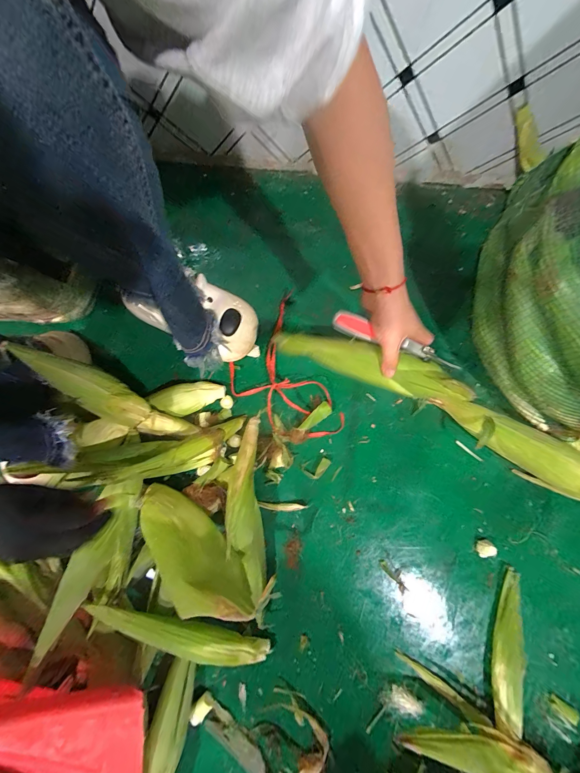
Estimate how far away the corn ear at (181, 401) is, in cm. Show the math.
Opposite edges: (156, 409), (223, 385)
Actual size ≈ 12.2 cm
Size in the image = √((223 − 156)² + (409 − 385)²) = 71 px
Focal length ≈ 290 px
Depth = focal length × actual size / size in the image = 290 × 12.2 / 71 = 49.8 cm
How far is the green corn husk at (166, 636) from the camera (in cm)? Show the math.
Opposite edges: (88, 614), (269, 654)
Actual size ≈ 25.5 cm
Size in the image = √((269 − 88)² + (654 − 614)²) = 185 px
Depth = focal length × actual size / size in the image = 290 × 25.5 / 185 = 40.0 cm
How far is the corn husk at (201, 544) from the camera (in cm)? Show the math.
Opposite edges: (165, 486), (211, 617)
Actual size ≈ 18.8 cm
Size in the image = √((211 − 165)² + (617 − 486)²) = 139 px
Depth = focal length × actual size / size in the image = 290 × 18.8 / 139 = 39.2 cm
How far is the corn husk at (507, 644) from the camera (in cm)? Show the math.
Opposite edges: (508, 567), (507, 735)
Actual size ≈ 25.4 cm
Size in the image = √((508 − 507)² + (735 − 567)²) = 168 px
Depth = focal length × actual size / size in the image = 290 × 25.4 / 168 = 43.8 cm
